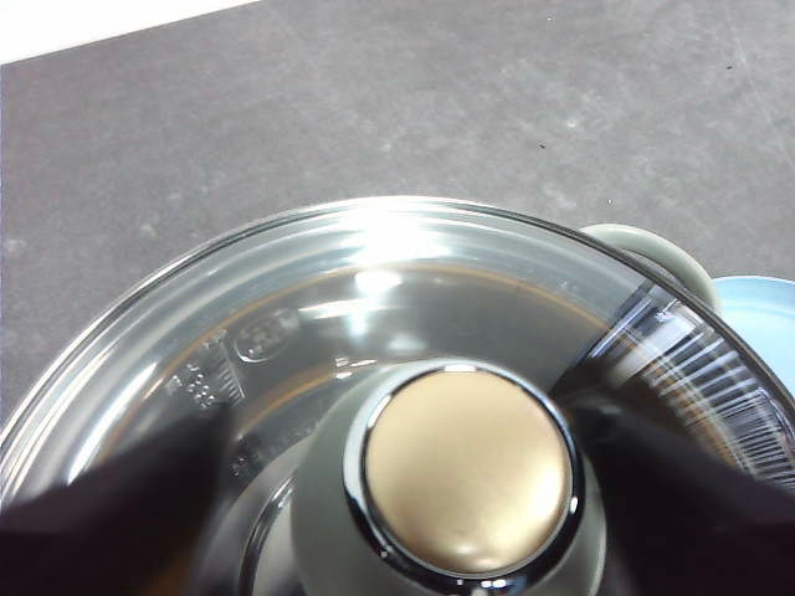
Estimate the left/right move needed to align the gripper with the lid at pixel 296,304. (in cm) Left by 4.0 centimetres
What distance separates the lid at pixel 296,304 from the camera? (in cm) 20.7 centimetres
